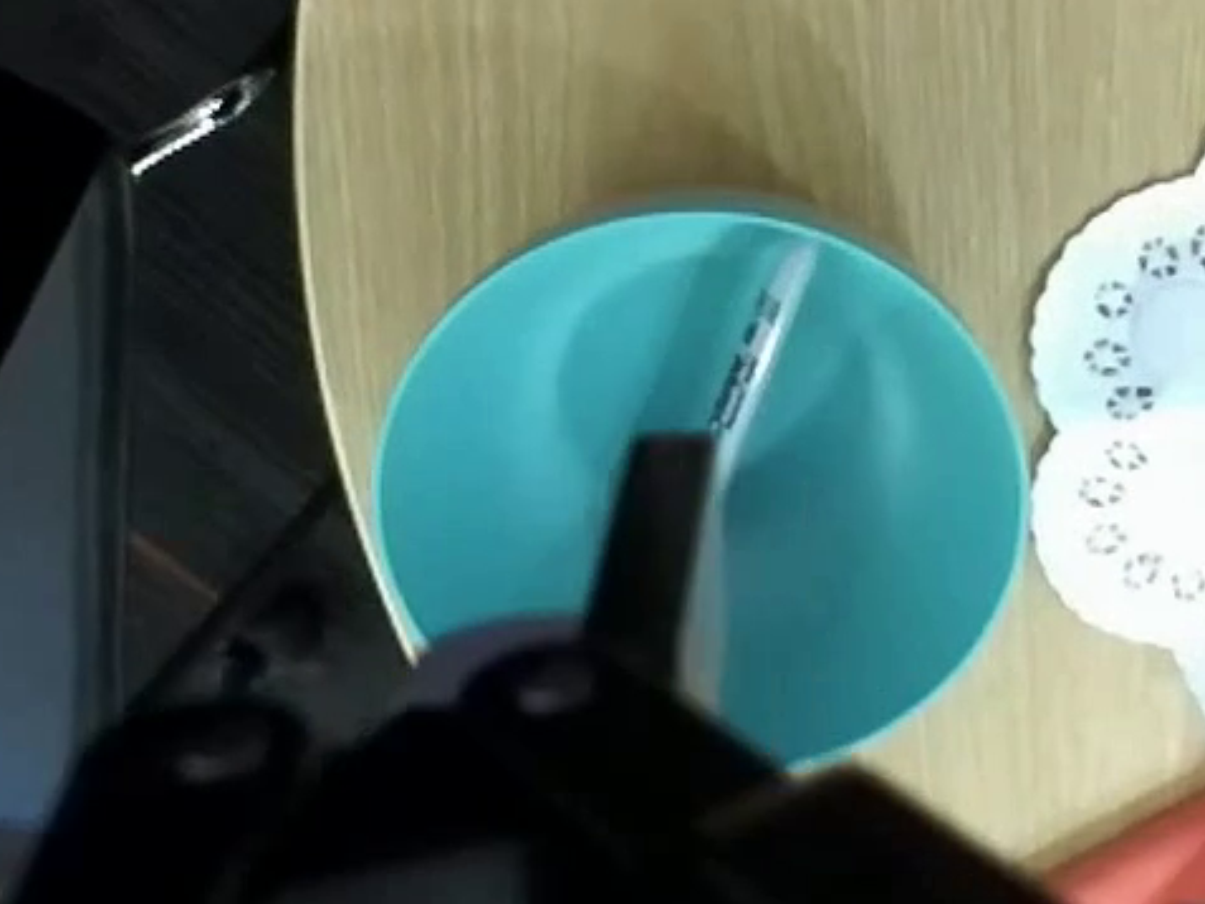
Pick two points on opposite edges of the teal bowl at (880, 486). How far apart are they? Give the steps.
True span ≈ 17.0 cm
Edges: (404, 372), (1018, 558)
Span in the image = √((1018 - 404)² + (558 - 372)²) = 642 px
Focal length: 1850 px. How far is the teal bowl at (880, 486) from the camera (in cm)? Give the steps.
Distance from the camera = focal length · true span / span in the image = 1850 · 17.0 / 642 = 49.0 cm
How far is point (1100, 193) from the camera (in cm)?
52.9
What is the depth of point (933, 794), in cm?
62.2
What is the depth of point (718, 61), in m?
0.506
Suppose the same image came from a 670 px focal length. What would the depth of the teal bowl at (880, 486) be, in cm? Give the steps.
Distance from the camera = focal length · true span / span in the image = 670 · 17.0 / 642 = 17.7 cm
